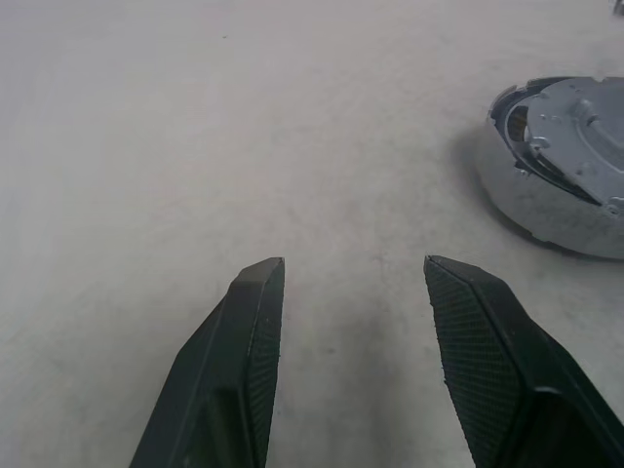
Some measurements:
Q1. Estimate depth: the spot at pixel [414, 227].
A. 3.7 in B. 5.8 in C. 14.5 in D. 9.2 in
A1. B

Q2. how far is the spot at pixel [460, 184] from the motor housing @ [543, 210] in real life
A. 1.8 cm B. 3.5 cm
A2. B

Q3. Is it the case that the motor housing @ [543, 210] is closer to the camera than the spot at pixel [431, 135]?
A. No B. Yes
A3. B

